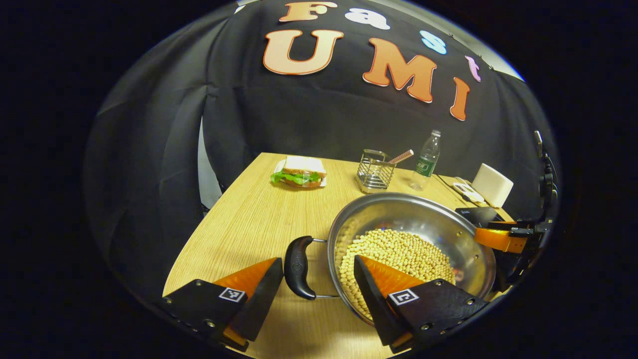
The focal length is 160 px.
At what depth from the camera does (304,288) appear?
9.6 centimetres

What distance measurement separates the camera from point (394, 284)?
8.0cm

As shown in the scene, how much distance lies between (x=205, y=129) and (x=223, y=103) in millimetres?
145

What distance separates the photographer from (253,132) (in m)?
0.65

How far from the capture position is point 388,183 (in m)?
0.40

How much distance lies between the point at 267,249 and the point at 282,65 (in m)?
0.69

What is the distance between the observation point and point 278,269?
0.12 m

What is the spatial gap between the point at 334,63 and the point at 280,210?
64.3 cm

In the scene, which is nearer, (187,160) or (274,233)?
(274,233)

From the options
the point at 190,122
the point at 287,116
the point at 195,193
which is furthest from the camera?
the point at 287,116

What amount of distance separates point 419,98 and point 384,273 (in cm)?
79.7

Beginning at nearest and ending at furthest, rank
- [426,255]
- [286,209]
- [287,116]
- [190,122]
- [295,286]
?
[295,286] → [426,255] → [286,209] → [190,122] → [287,116]

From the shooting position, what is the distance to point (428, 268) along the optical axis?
17.2cm

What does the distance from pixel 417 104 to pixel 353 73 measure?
33.5 cm

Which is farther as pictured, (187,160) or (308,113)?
(308,113)

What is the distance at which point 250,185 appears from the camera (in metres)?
0.35

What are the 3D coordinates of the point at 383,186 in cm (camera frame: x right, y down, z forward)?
(17.6, 1.2, 40.5)

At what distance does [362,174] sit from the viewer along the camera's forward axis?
0.44 m

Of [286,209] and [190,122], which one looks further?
[190,122]

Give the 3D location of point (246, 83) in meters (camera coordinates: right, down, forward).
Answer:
(-0.298, -0.469, 0.493)

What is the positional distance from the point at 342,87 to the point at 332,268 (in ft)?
2.22

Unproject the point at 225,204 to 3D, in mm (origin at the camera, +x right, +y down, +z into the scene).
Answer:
(-183, 49, 272)

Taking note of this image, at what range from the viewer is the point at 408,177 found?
22.06 inches
